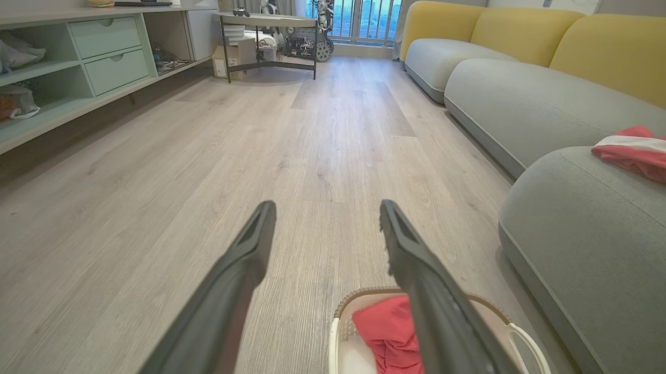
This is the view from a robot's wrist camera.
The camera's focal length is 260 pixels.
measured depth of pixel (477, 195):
98.7 cm
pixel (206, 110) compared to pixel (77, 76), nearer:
pixel (77, 76)
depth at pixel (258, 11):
287.8 cm
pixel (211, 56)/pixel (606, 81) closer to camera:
pixel (606, 81)
